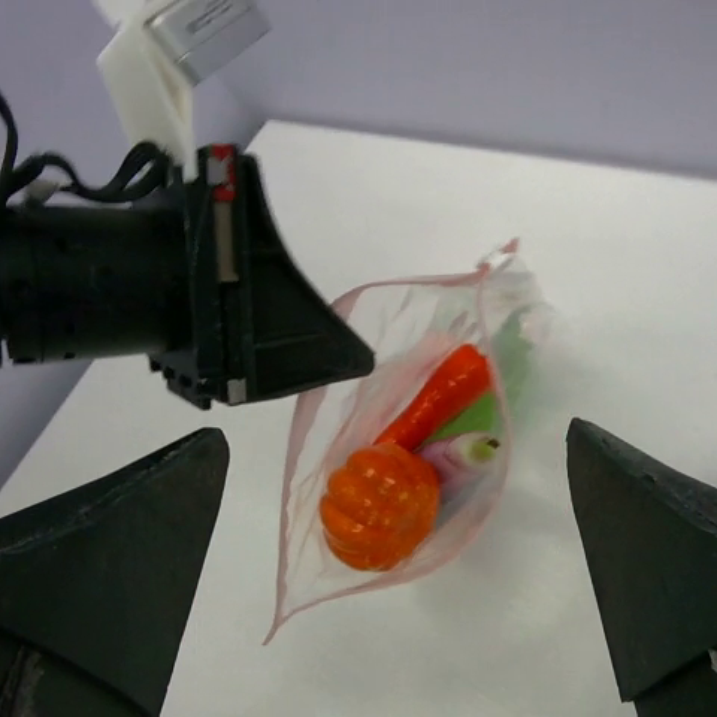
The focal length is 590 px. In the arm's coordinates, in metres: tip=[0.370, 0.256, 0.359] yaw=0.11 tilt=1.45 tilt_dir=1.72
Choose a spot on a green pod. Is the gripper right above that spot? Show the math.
Green pod: pixel (510, 366)
Where the gripper would land: (553, 628)
Offset right in the image: about -0.007 m
Offset up in the image: about 0.210 m
Image right, in the arm's axes = (cos(yaw), sin(yaw)) = (cos(0.11), sin(0.11)) = (0.994, 0.110)
Image up, in the arm's axes = (-sin(yaw), cos(yaw)) = (-0.110, 0.994)
Move = offset right * image right + offset up * image up = -0.007 * (0.994, 0.110) + 0.210 * (-0.110, 0.994) = (-0.030, 0.208) m
Target = tip + move = (0.370, 0.256) + (-0.030, 0.208) = (0.340, 0.464) m
Distance to move = sqrt((-0.030)^2 + 0.208^2) = 0.210 m
Lined up (within 0.02 m)? 0.210 >= 0.02, so no
